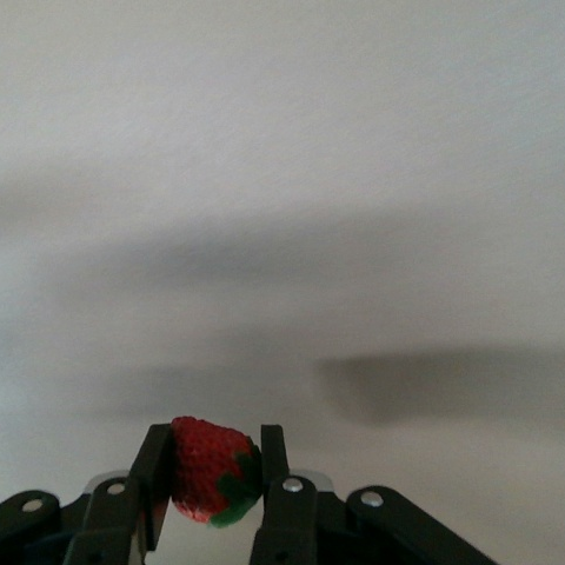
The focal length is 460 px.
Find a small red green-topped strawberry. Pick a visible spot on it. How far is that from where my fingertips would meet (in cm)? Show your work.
Where the fingertips would meet: at (216, 450), depth ~ 16.4 cm
Small red green-topped strawberry: at (218, 459), depth ~ 14.0 cm
Forward = object depth - fingertip depth = 14.0 - 16.4 = -2.4 cm
Right of the fingertips ~ 0.2 cm
Down from the fingertips ~ -0.6 cm
Straight-line distance = sqrt(forward**2 + right**2 + down**2) = sqrt((-2.4)**2 + 0.2**2 + (-0.6)**2) = 2.5 cm
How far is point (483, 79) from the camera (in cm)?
15.6
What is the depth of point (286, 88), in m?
0.184
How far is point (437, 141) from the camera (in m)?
0.167
